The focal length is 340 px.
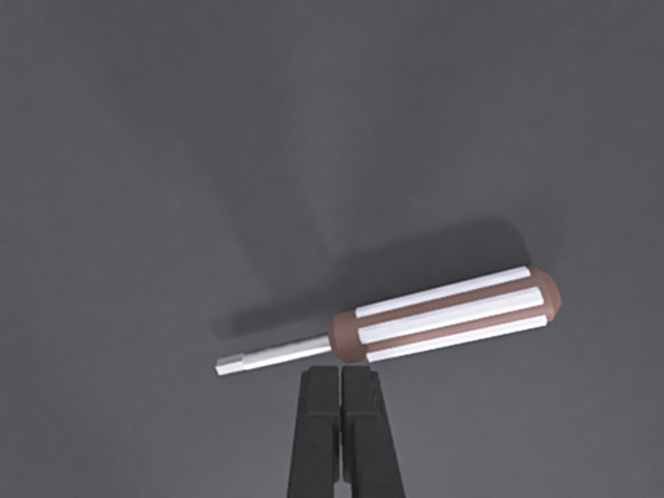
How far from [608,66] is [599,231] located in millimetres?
40

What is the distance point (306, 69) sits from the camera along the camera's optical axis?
3.63 inches

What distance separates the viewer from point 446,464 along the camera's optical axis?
116 mm

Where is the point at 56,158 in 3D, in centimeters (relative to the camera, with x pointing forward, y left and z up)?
(11.1, 8.9, 2.9)

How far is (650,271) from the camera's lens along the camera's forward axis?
3.58 inches

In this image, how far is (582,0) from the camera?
0.259 ft

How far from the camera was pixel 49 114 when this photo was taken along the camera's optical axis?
10.8 cm

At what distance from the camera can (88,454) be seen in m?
0.144

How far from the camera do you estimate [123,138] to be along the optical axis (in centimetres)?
10.6

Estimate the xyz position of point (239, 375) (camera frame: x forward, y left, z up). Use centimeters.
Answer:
(12.1, 3.3, -4.5)

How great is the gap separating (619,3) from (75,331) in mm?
190

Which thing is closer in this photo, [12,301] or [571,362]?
[571,362]

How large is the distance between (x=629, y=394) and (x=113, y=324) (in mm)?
169

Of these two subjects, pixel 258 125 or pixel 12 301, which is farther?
pixel 12 301

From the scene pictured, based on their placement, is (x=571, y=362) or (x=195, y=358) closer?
(x=571, y=362)

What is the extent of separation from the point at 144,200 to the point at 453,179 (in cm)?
9.5

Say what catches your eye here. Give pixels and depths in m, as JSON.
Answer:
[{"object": "screwdriver", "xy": [423, 320], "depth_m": 0.088}]

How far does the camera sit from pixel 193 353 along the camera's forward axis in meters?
0.122
